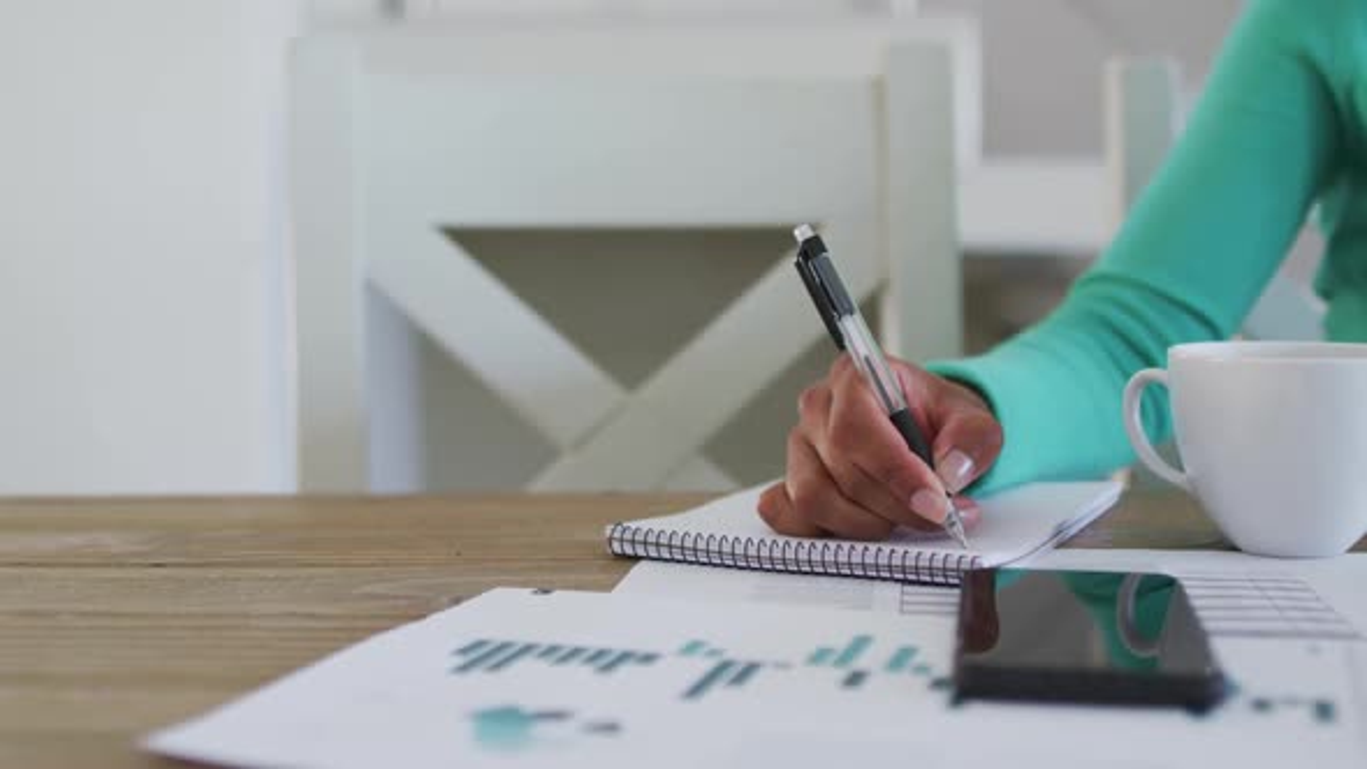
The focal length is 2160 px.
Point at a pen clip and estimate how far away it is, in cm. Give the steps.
Position in the image: (823, 283)
Edge pixels: (802, 225), (844, 348)
Size in the image = sqrt((844 - 802)**2 + (348 - 225)**2) = 130 px
True size ~ 5.1 cm
Distance = focal length * true size / size in the image = 2160 * 5.1 / 130 = 84.7 cm
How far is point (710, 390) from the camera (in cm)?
134.6
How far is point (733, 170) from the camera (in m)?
1.339
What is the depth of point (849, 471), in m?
0.845
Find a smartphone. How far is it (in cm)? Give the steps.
Position in the image: (1083, 640)
Edge pixels: (960, 626), (1212, 654)
Size in the image = sqrt((1212 - 960)**2 + (654 - 626)**2) = 254 px
True size ~ 7.7 cm
Distance = focal length * true size / size in the image = 2160 * 7.7 / 254 = 65.5 cm
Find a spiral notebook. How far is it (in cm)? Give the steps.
Position in the image: (872, 561)
Edge pixels: (608, 547), (1117, 496)
Size in the image = sqrt((1117 - 608)**2 + (547 - 496)**2) = 512 px
True size ~ 19.9 cm
Distance = focal length * true size / size in the image = 2160 * 19.9 / 512 = 84.0 cm
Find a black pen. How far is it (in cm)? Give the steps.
Position in the image: (863, 350)
Edge pixels: (795, 230), (967, 547)
Size in the image = sqrt((967 - 795)**2 + (547 - 230)**2) = 361 px
True size ~ 14.2 cm
Distance = focal length * true size / size in the image = 2160 * 14.2 / 361 = 85.0 cm
